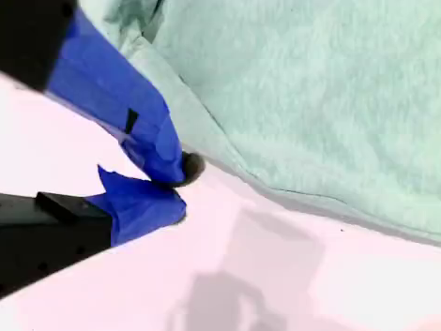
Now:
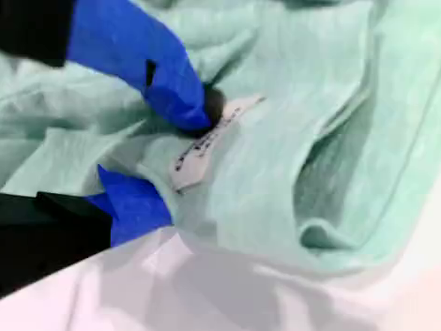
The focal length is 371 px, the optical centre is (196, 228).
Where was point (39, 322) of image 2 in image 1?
[173, 252]
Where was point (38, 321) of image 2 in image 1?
[171, 252]
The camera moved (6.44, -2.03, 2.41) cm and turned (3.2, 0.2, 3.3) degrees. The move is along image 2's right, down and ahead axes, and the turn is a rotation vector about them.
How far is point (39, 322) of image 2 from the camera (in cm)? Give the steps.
Same point in image 1: (173, 252)
Lens distortion: small
Without the rotation = (173, 252) rotated by (-3.2, -0.2, -3.3) degrees = (174, 274)
Shift in x = 174 - 39 = 135 px
Pixels from centre = 174 - 196 = -22 px
Depth = (focal length * move right - pixels from centre * move ahead) / shift = (371 * 6.44 - (-22) * 2.41) / 135 = (2389.24 - (-53.02)) / 135 = 2442.26 / 135 = 18.1 cm
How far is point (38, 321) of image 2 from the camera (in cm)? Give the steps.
Same point in image 1: (171, 252)
Lens distortion: small
Without the rotation = (171, 252) rotated by (-3.2, -0.2, -3.3) degrees = (172, 274)
Shift in x = 172 - 38 = 134 px
Pixels from centre = 172 - 196 = -24 px
Depth = (focal length * move right - pixels from centre * move ahead) / shift = (371 * 6.44 - (-24) * 2.41) / 134 = (2389.24 - (-57.84)) / 134 = 2447.08 / 134 = 18.3 cm
